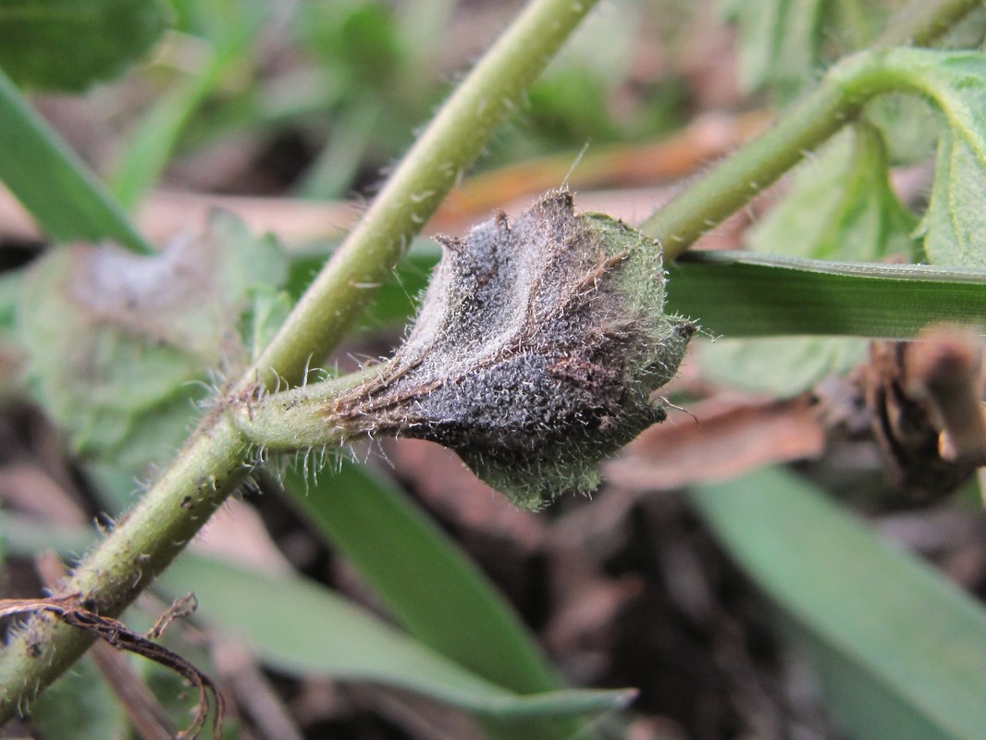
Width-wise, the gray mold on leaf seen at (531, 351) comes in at 0.009 m.
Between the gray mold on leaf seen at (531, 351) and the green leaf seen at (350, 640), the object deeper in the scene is the green leaf.
